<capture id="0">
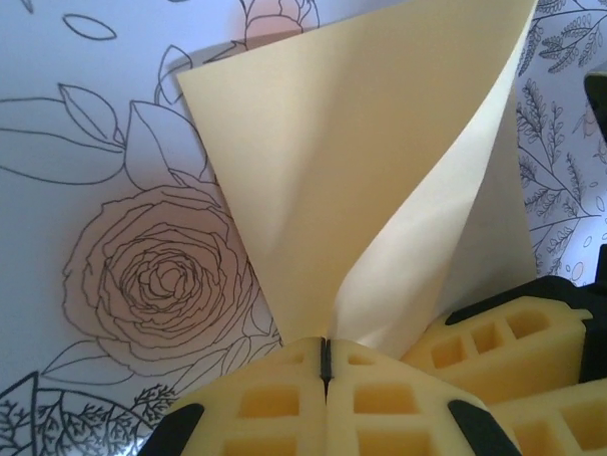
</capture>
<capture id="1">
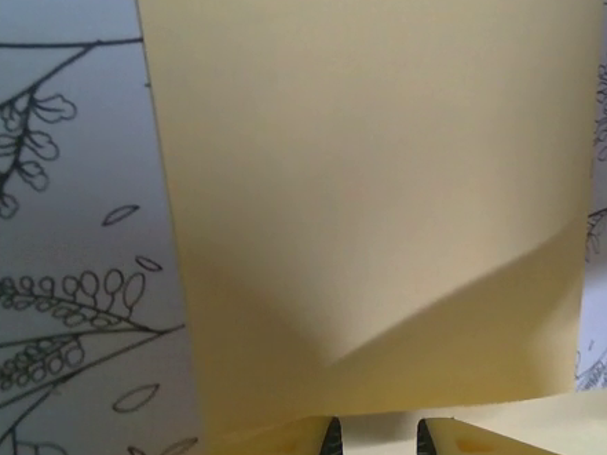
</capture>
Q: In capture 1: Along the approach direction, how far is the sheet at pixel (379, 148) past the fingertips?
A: 2.3 cm.
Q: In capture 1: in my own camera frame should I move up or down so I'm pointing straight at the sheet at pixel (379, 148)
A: Up.
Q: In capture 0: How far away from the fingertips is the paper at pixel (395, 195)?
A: 4.3 cm.
